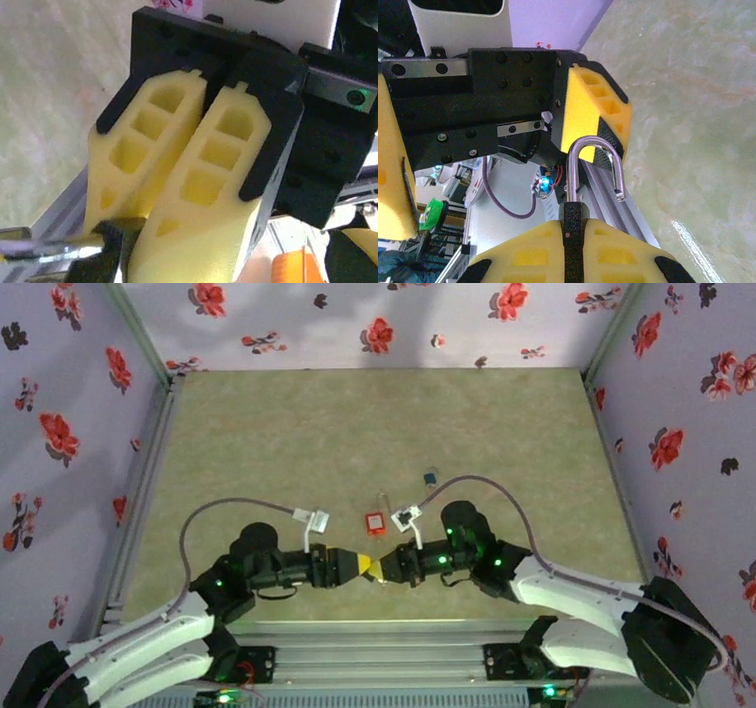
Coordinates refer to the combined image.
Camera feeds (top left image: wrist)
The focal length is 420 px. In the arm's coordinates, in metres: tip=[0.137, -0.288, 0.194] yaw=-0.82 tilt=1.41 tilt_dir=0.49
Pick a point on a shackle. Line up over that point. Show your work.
Shackle: at (34, 246)
Spot straight below the gripper: (106, 233)
Gap right in the image ≈ -0.020 m
Gap up in the image ≈ -0.010 m
Image right, in the arm's axes = (cos(yaw), sin(yaw)) = (cos(-0.82), sin(-0.82)) = (0.682, -0.731)
Image up, in the arm's axes = (-sin(yaw), cos(yaw)) = (0.731, 0.682)
Move = gap right × image right + gap up × image up = -0.020 × (0.682, -0.731) + (-0.010) × (0.731, 0.682) = (-0.021, 0.008) m
Target = tip + move = (0.137, -0.288) + (-0.021, 0.008) = (0.116, -0.280) m
Distance to move = √((-0.021)² + 0.008²) = 0.022 m
Lined up before moving (within 0.02 m)? 0.022 ≥ 0.02, so no
